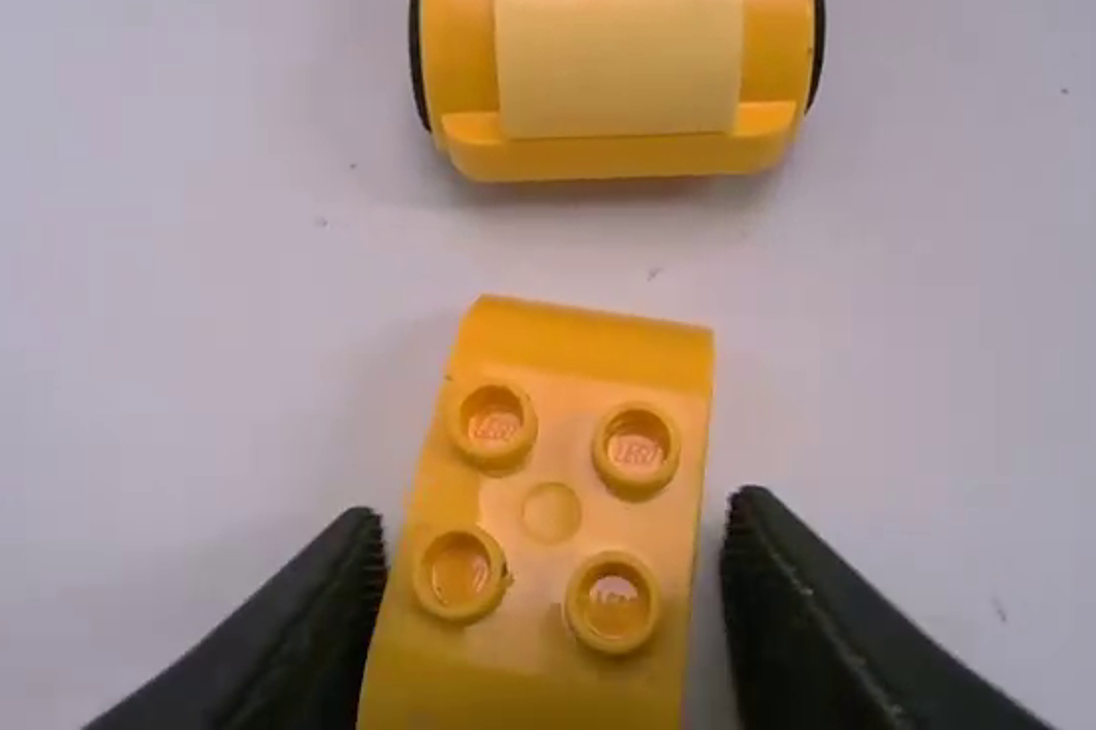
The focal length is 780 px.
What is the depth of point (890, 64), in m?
0.140
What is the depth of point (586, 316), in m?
0.099
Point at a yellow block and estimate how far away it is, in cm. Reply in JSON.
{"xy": [552, 514], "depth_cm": 8.5}
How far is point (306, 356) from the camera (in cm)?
11.7
